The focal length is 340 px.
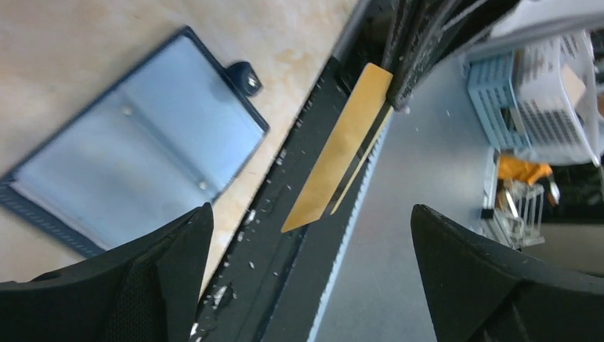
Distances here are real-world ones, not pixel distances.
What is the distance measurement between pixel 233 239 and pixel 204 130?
0.089 m

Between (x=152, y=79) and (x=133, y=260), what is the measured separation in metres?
0.166

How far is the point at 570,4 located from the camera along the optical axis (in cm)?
31.1

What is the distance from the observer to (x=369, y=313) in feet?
1.282

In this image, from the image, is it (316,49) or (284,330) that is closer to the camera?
(284,330)

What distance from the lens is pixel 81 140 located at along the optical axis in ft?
0.625

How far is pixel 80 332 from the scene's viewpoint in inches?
2.56

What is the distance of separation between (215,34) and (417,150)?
0.351 meters

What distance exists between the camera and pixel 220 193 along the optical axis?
0.257m

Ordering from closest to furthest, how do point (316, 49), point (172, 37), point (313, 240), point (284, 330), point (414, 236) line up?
point (414, 236) < point (172, 37) < point (284, 330) < point (313, 240) < point (316, 49)

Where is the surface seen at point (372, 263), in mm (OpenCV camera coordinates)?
(84, 111, 402)

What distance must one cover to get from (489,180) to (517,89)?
0.729 ft

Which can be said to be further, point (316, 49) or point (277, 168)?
point (316, 49)

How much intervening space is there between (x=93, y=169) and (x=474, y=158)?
0.702 meters

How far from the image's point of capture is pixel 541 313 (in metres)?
0.061

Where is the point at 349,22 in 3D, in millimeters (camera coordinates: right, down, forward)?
(57, -181, 409)

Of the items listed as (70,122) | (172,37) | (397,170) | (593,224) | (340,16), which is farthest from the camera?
(593,224)

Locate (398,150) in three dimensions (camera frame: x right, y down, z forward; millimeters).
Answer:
(134, -28, 467)

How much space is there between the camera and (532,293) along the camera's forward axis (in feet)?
0.210

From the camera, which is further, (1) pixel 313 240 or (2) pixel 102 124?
(1) pixel 313 240

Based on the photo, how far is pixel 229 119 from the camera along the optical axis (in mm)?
261

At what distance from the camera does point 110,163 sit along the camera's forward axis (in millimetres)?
200
